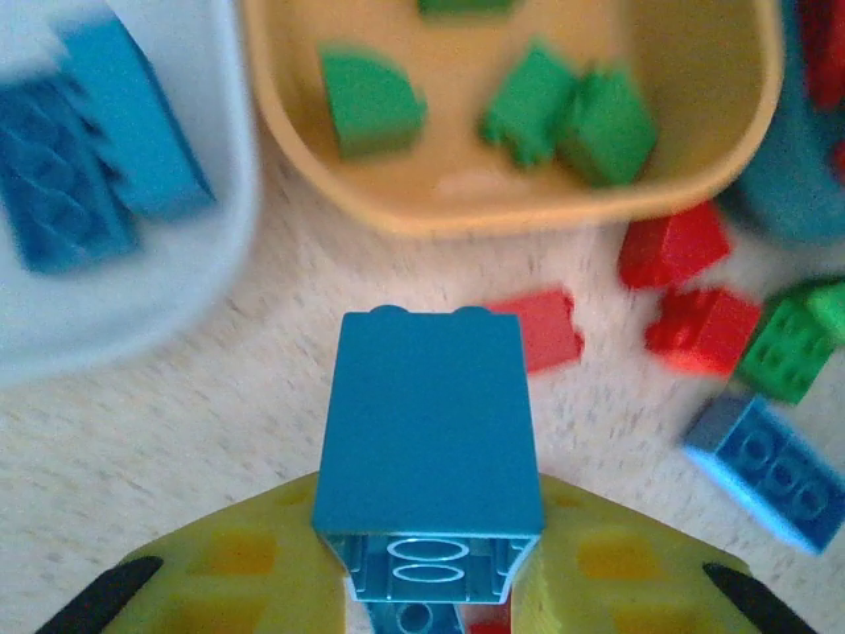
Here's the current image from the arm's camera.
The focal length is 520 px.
(1) Scanning this photo from bottom to top, which do you reach first, the green brick seen at (376, 108) or the small blue studded plastic brick seen at (69, 225)?
(A) the green brick
(B) the small blue studded plastic brick
Solution: (B)
(2) Which appears later when sweeping across the photo from right to left, the green brick seen at (376, 108) or the small blue studded plastic brick seen at (69, 225)?
(A) the small blue studded plastic brick
(B) the green brick
Solution: (A)
(3) Assuming grippers parked at each side edge of the image and the closer one picks things up, will the right gripper pick up the white tray seen at (110, 311)?
(A) yes
(B) no
Solution: (B)
(4) Once the picture is rotated 180 degrees, which would have the larger top-origin y pixel value, the small blue studded plastic brick seen at (69, 225) or the green brick seen at (376, 108)?
(A) the green brick
(B) the small blue studded plastic brick
Solution: (A)
(5) Sweeping your eyes across this photo in one direction, from which side, right or left, should you start so that the green brick seen at (376, 108) is seen before the small blue studded plastic brick seen at (69, 225)?
(A) right
(B) left
Solution: (A)
